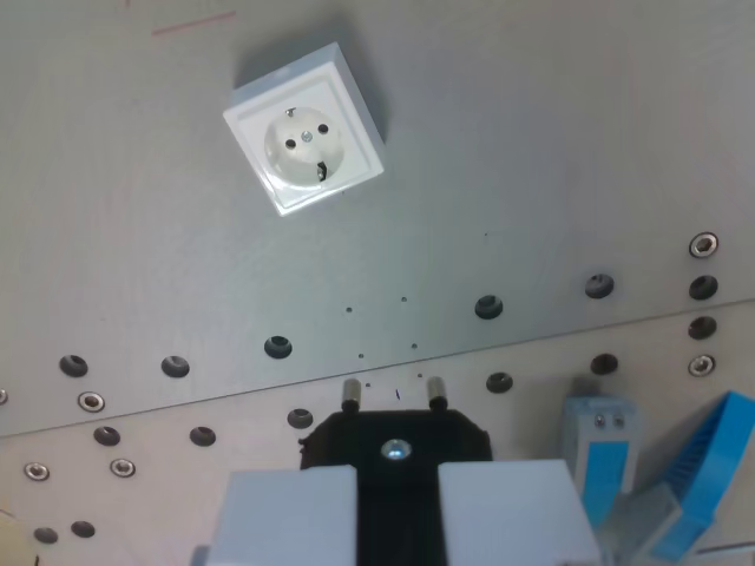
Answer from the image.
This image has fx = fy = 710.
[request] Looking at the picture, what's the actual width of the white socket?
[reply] Approx. 2.6 inches.
